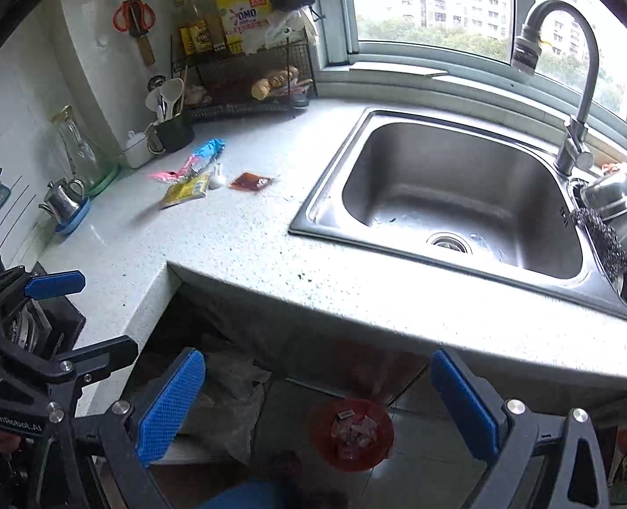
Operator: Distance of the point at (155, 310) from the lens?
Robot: ~32.4 cm
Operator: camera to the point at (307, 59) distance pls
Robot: ~54.7 cm
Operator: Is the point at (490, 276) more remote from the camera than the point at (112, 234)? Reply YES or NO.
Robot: NO
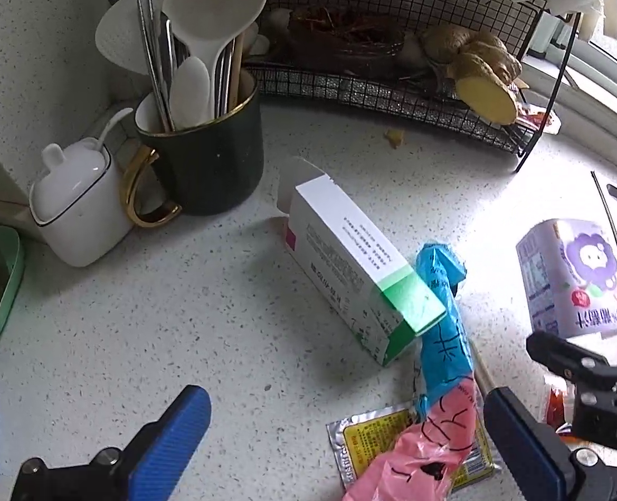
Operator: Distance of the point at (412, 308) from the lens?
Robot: ~14.5 cm
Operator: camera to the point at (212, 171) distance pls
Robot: ~20.4 cm
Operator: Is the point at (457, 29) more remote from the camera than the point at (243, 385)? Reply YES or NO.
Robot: YES
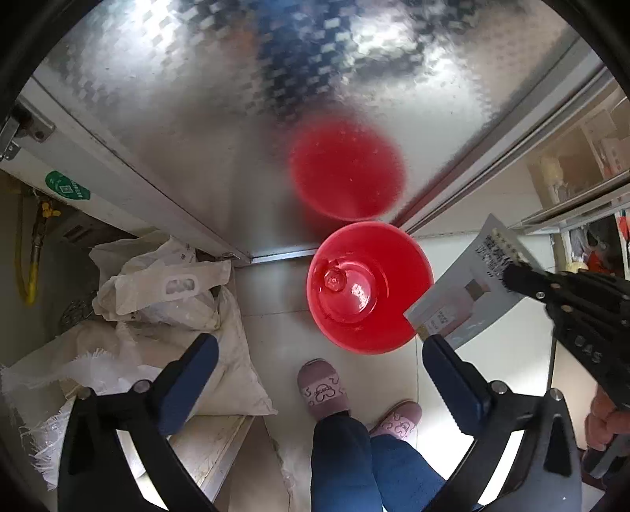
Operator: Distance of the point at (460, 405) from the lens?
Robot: ~6.3 cm
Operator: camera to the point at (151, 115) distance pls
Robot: ~9.6 cm
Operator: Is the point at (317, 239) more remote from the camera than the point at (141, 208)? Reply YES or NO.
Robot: YES
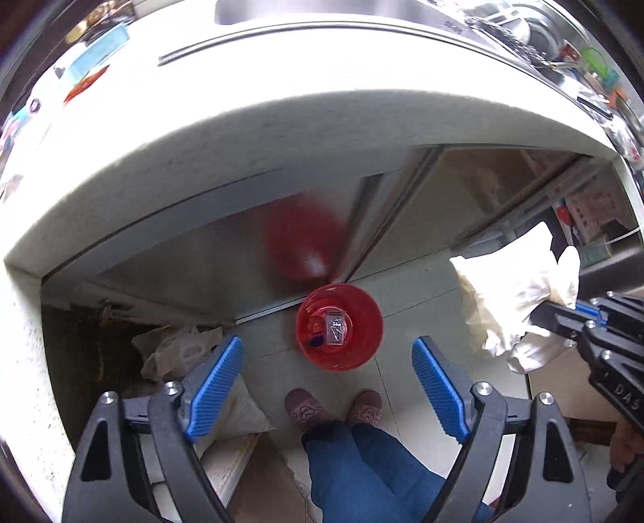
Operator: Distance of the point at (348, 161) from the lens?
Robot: ~14.7 cm
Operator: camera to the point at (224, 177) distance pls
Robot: ~10.9 cm
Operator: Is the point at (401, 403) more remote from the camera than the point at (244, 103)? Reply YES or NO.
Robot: YES
